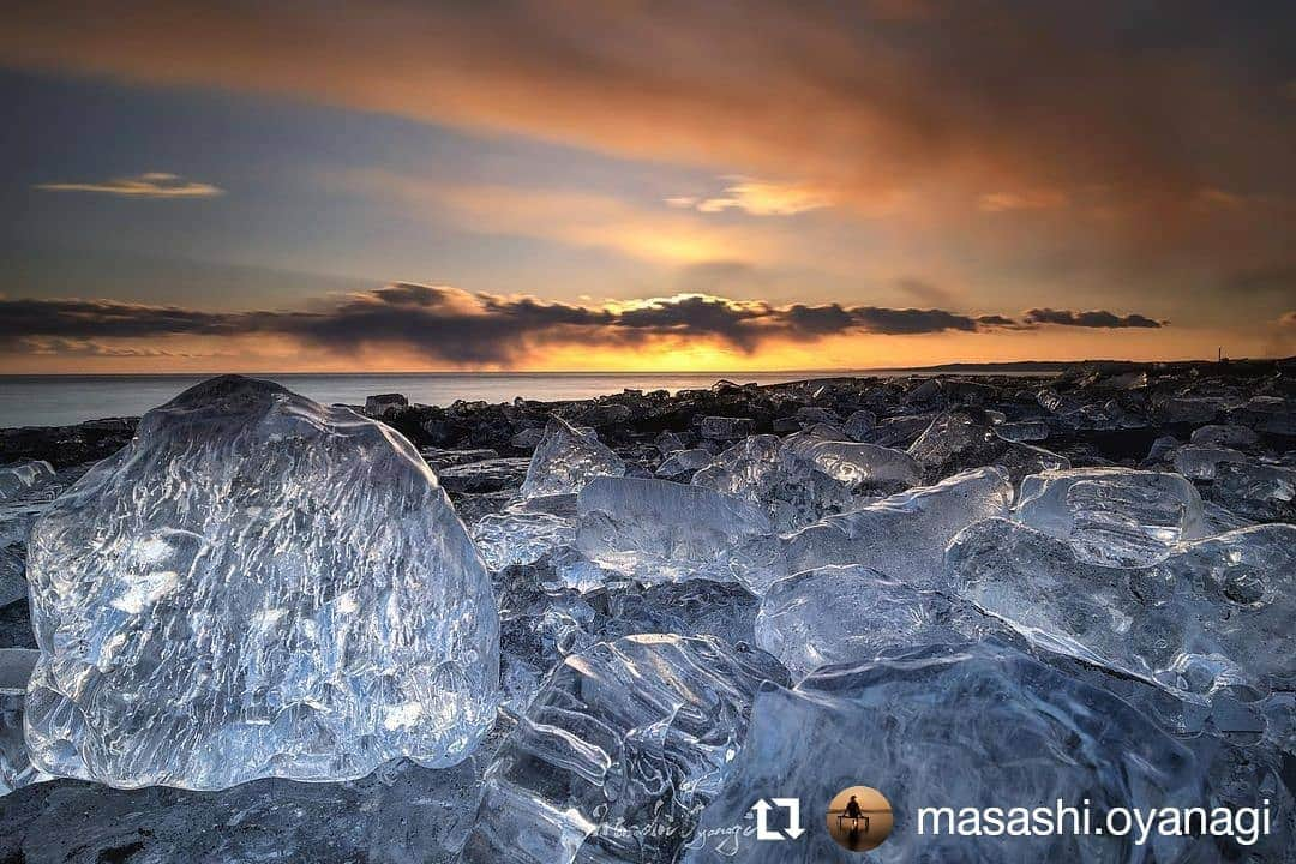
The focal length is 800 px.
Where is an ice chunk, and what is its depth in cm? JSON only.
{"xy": [256, 601], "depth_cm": 68.3}
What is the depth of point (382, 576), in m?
0.707
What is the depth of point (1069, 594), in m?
0.810
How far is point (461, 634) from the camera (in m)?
0.719
